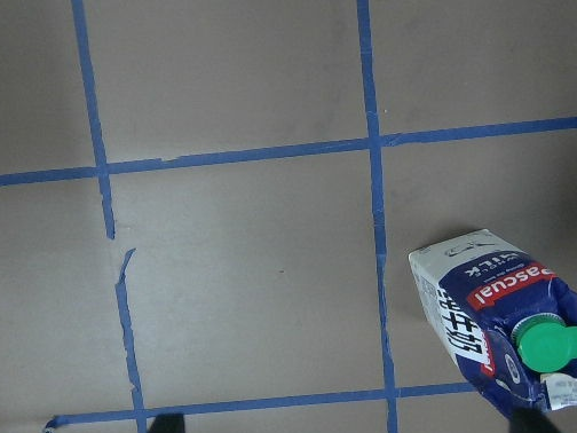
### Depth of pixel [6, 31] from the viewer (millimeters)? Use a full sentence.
The z-distance from the camera to pixel [6, 31] is 468 millimeters.

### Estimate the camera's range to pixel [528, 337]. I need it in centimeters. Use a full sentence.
The estimated depth of pixel [528, 337] from the camera is 30 centimeters.

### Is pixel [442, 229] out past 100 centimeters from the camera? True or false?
False.

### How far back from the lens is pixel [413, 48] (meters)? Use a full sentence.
The camera is separated from pixel [413, 48] by 0.46 meters.

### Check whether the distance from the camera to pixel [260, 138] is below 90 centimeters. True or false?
True.

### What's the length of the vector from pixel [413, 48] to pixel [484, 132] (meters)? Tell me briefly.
Straight-line distance, pixel [413, 48] to pixel [484, 132]: 0.10 meters.

